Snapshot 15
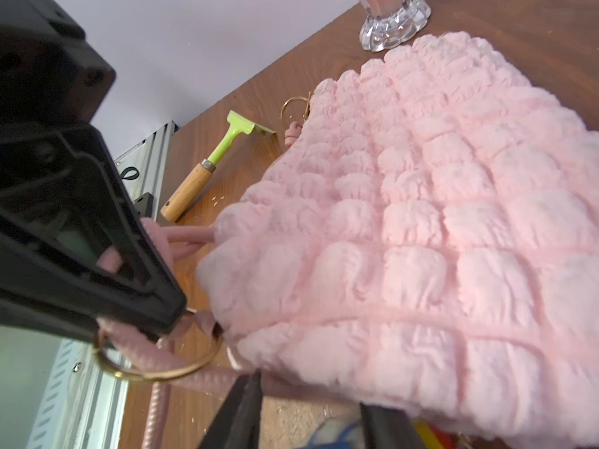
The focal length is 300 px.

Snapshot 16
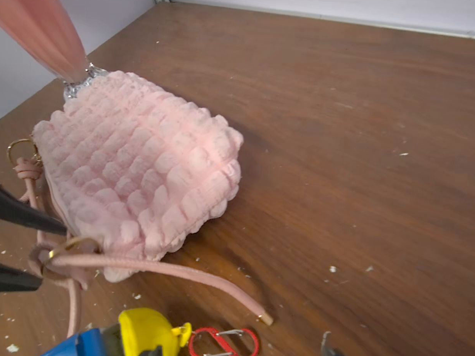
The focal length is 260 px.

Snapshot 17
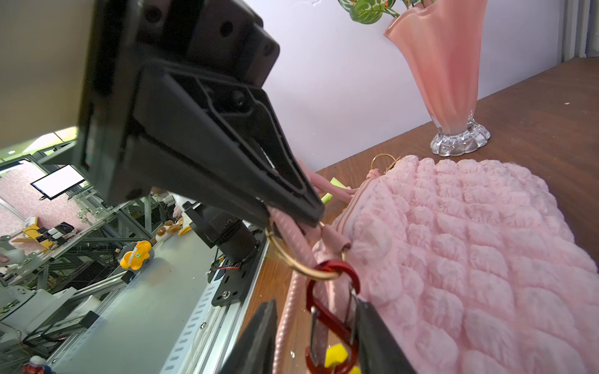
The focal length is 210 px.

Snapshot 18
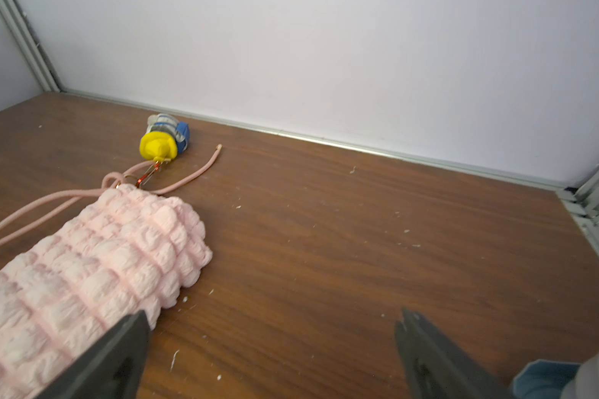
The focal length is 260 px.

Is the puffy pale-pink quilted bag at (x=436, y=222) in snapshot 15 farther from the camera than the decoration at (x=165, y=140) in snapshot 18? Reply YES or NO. NO
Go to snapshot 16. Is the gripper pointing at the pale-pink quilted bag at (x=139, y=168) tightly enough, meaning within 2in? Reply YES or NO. NO
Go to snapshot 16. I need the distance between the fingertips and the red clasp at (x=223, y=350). about 4.7in
